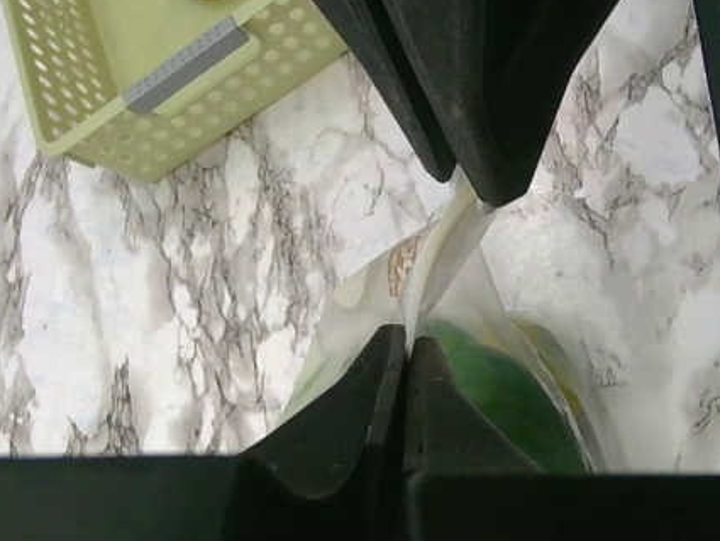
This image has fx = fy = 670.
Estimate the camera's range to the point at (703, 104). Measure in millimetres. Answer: Roughly 330 millimetres.
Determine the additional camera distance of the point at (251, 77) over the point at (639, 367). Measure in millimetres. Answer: The point at (251, 77) is 106 millimetres farther back.
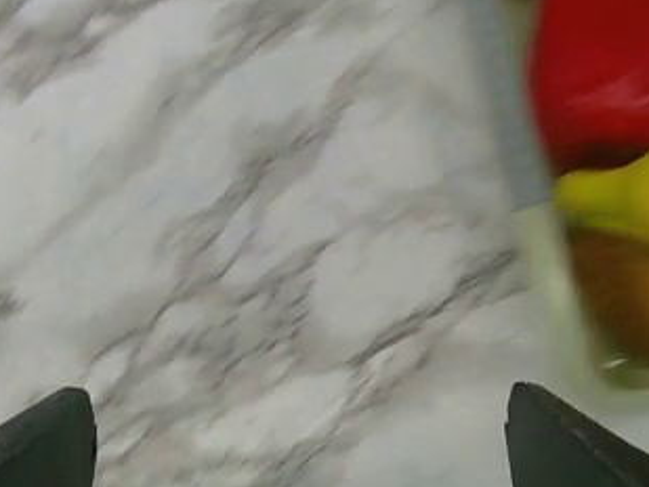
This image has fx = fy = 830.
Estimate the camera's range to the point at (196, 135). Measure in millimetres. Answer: Roughly 376 millimetres.
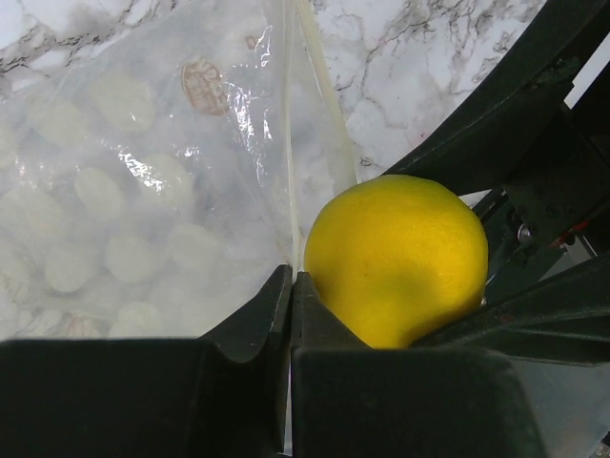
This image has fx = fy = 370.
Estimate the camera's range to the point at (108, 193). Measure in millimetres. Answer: Roughly 267 millimetres.
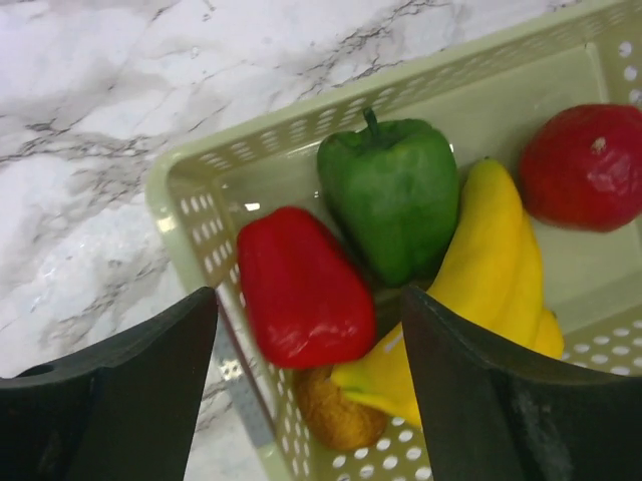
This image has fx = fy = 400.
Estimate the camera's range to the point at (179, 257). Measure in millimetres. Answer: Roughly 171 millimetres.
